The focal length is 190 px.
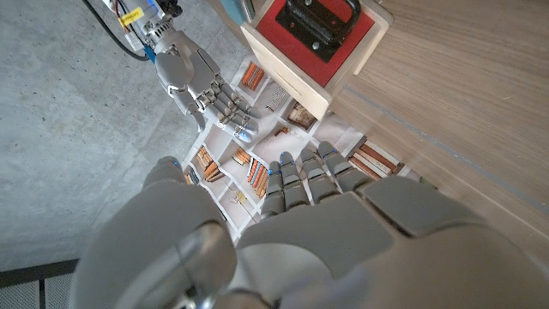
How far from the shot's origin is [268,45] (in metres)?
0.237

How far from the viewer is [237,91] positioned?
1.064 metres

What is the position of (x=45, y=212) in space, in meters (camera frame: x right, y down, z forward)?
(-1.091, 0.235, 0.924)

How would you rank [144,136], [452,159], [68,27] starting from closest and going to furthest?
[452,159], [68,27], [144,136]

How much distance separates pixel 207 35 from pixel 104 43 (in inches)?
15.78

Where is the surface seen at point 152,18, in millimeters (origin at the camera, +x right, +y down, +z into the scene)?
(-170, -186, 274)

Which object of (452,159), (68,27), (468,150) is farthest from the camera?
(68,27)

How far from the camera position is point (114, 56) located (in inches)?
29.46

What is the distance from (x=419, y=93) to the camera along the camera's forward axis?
0.941 ft

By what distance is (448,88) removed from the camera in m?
0.239

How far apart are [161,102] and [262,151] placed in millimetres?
576

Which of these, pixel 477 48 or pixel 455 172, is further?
pixel 455 172

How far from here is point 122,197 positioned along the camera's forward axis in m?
1.155

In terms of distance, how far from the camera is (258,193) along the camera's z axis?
86.7 cm

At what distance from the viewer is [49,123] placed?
73.9 centimetres

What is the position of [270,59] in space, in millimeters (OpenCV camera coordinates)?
(0, -126, 261)

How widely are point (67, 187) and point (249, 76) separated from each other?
1024 millimetres

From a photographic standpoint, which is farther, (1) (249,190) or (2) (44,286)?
(2) (44,286)

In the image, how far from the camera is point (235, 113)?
341mm

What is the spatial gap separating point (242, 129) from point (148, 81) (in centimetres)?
78.7

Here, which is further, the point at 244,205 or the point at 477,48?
the point at 244,205

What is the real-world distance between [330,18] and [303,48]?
1.74 inches

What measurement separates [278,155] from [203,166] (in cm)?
50.1
